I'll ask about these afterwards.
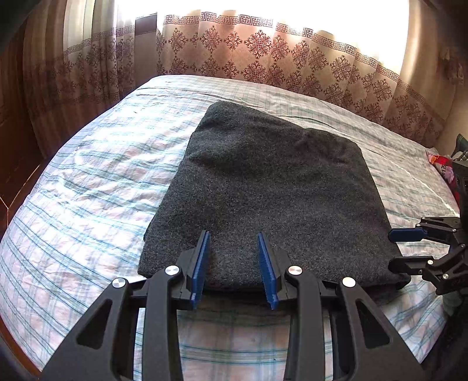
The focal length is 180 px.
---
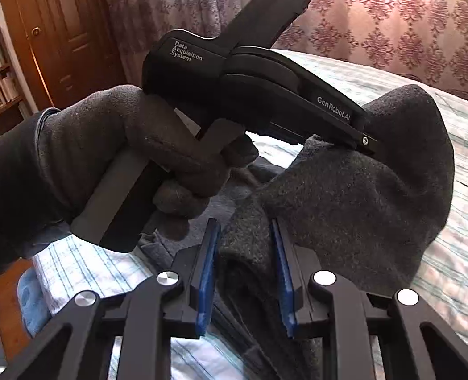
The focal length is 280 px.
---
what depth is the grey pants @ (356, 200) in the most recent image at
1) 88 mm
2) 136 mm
2)

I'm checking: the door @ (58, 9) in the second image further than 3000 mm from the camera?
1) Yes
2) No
2)

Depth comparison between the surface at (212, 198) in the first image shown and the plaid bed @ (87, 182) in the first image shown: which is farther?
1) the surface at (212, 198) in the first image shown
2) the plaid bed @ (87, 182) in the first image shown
2)

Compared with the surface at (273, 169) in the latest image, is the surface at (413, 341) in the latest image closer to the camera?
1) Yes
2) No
1)

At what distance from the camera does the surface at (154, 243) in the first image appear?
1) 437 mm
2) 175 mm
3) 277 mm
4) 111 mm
4)

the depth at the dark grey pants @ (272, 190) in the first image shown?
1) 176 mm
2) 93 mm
1)

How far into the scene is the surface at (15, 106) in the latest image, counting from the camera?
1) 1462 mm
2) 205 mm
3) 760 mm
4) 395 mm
1)

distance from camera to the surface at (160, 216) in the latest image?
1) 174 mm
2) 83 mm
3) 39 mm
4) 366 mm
1)

